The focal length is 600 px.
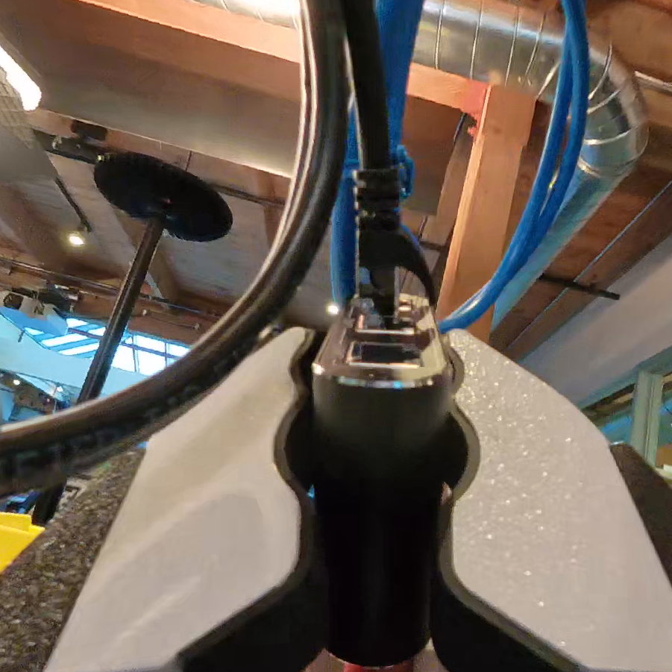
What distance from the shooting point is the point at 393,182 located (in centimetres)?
9.9

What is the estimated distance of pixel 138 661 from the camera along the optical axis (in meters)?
0.063

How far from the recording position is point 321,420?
96 mm

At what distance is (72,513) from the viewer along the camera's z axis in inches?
3.26

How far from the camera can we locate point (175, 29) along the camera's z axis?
2.677 metres

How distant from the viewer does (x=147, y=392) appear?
0.084 m

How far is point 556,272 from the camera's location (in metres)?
4.484

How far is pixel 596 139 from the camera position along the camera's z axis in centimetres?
215.5
